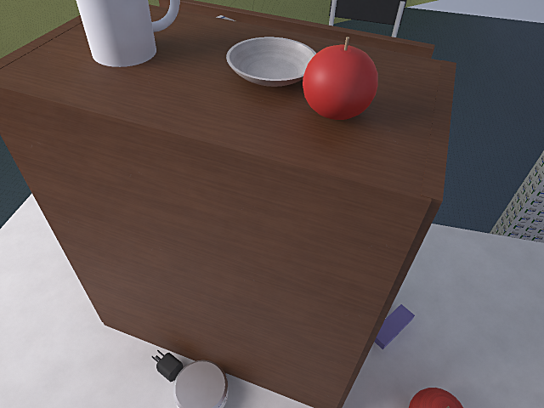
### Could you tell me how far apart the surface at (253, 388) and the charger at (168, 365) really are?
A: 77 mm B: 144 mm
B

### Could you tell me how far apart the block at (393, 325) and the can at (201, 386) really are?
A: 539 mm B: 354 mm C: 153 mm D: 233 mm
B

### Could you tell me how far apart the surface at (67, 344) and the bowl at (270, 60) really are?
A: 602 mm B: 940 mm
A

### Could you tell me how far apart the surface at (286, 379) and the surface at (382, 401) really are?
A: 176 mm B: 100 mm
A

